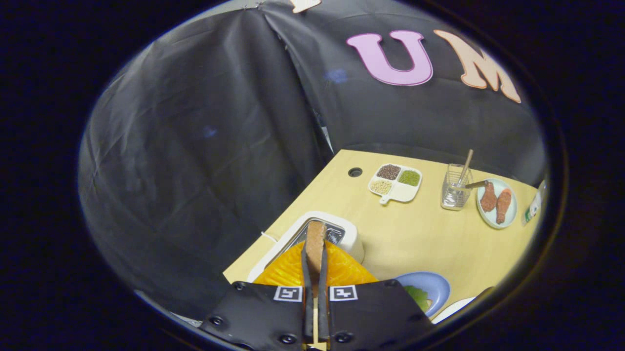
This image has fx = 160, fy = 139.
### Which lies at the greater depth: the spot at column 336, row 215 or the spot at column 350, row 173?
The spot at column 350, row 173

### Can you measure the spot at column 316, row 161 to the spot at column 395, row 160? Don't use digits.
Thirty-eight centimetres

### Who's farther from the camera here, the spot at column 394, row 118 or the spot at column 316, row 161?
The spot at column 316, row 161

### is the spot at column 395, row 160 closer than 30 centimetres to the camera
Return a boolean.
False

